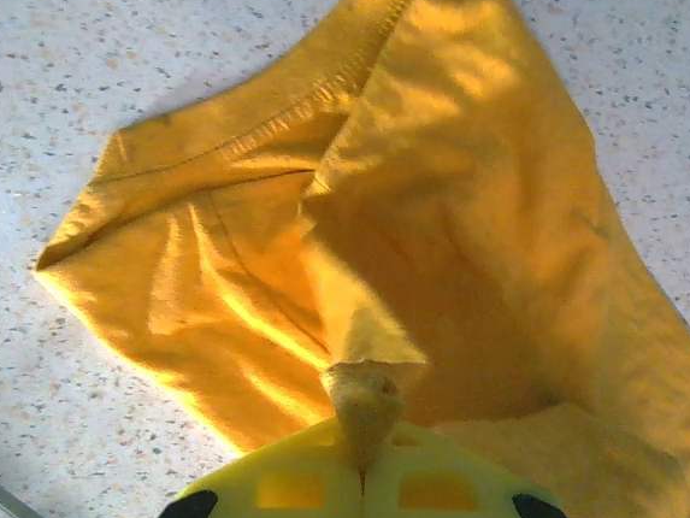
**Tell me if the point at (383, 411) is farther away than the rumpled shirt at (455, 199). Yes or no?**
no

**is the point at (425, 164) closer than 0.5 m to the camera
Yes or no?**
yes

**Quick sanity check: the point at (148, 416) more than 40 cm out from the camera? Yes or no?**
no

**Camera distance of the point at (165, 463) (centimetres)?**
22.1 cm

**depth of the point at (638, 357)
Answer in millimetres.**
238 mm

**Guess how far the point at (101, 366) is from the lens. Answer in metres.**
0.213 m

